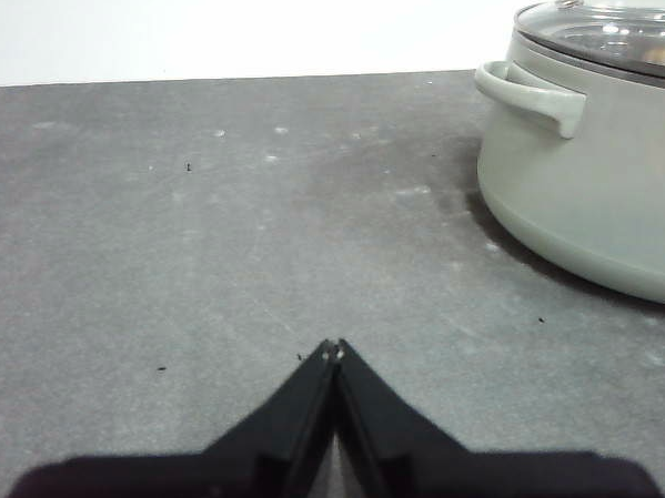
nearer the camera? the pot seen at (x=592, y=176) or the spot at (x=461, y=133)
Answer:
The pot seen at (x=592, y=176).
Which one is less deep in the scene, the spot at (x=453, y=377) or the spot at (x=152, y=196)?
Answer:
The spot at (x=453, y=377).
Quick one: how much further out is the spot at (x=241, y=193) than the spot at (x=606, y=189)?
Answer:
148 mm.
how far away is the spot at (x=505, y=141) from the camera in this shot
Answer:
333 mm.
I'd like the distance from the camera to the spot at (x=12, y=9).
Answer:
617 mm.
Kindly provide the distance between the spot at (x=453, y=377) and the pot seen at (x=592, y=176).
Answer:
136 mm.
